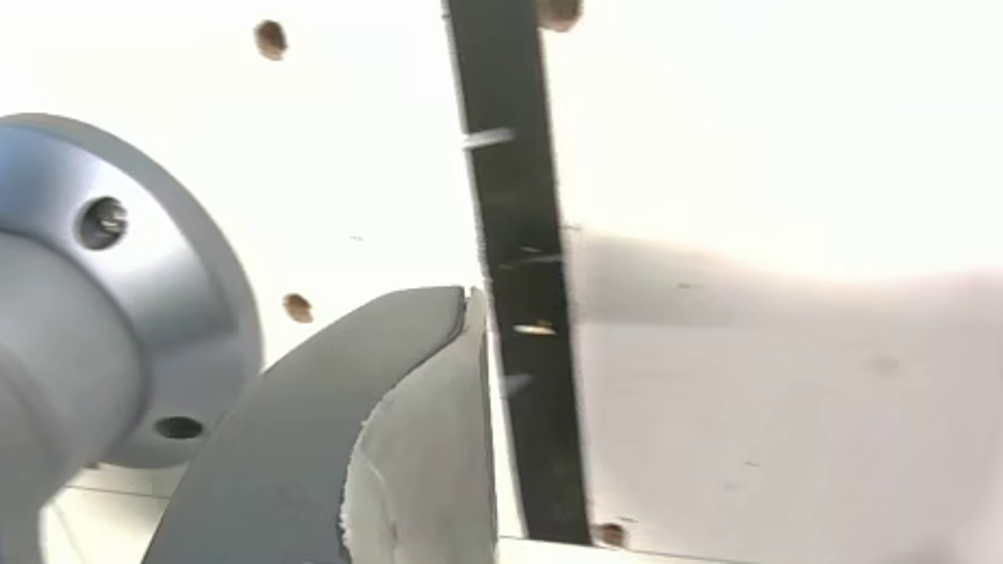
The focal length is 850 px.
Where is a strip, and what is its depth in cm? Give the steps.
Pixel: (515, 224)
Endpoints: (482, 257), (564, 249)
Apparent size = sqrt((564 - 482)**2 + (257 - 249)**2) = 82 px
Real size ~ 1.9 cm
Distance from the camera = focal length * real size / apparent size = 850 * 1.9 / 82 = 19.7 cm
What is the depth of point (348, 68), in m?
0.18
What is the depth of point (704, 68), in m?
0.16
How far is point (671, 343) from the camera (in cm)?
19.8
